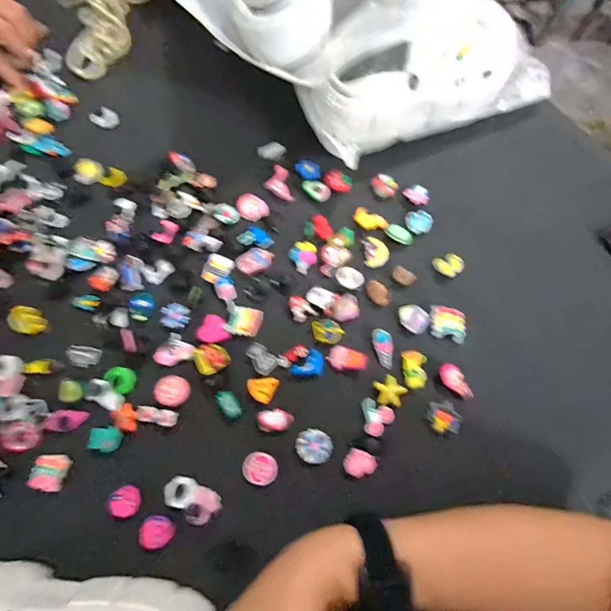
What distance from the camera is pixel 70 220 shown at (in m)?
0.392

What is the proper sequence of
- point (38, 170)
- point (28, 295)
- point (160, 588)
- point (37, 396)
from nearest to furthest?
point (160, 588) → point (37, 396) → point (28, 295) → point (38, 170)

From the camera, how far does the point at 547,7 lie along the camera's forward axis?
1.511m

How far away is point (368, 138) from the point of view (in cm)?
37.2

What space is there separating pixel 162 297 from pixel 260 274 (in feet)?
0.332

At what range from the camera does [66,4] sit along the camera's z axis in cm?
51.4

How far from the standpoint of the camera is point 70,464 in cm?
30.5

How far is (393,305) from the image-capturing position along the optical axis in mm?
350

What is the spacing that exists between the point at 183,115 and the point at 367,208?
262 mm

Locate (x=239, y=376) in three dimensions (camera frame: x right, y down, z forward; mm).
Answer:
(-61, 66, 327)

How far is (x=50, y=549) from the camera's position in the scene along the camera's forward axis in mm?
284

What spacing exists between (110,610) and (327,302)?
0.908 feet

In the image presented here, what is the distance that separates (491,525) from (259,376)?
217 millimetres

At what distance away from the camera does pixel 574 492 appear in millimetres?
432

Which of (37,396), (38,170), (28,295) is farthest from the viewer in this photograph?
(38,170)

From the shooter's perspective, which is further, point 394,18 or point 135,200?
point 135,200

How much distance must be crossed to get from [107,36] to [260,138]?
0.267 metres

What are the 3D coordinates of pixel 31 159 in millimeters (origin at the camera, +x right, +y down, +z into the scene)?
(-323, -172, 414)

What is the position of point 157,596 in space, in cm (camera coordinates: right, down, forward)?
(-10.6, 20.7, 25.1)

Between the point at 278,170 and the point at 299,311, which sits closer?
the point at 299,311

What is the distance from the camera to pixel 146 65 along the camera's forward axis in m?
0.457

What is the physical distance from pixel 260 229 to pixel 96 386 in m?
0.220
